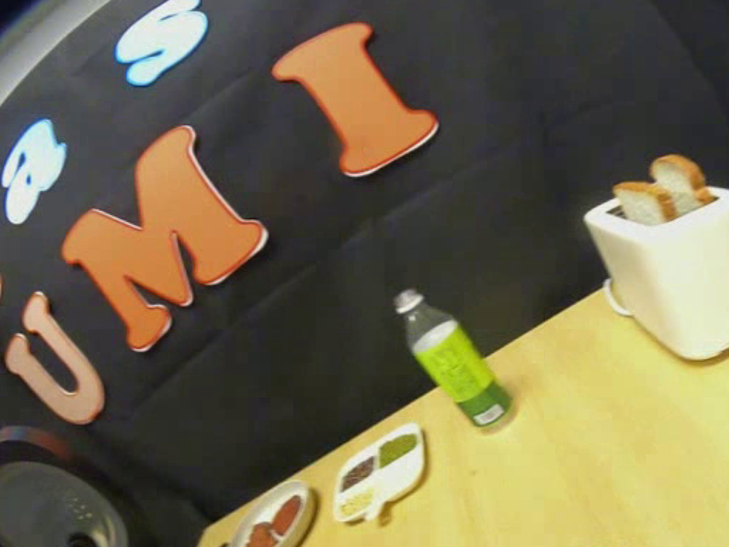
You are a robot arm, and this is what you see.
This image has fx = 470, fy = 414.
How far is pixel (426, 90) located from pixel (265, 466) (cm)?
Close to 82.5 cm.
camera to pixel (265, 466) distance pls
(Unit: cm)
It's roughly 84.4 cm from the lens.
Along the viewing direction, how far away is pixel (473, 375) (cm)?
47.7 cm.
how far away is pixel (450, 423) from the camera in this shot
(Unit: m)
I'd say 0.572 m.
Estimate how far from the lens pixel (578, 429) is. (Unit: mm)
Somewhere near 380 mm.
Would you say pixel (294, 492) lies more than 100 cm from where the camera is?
No.
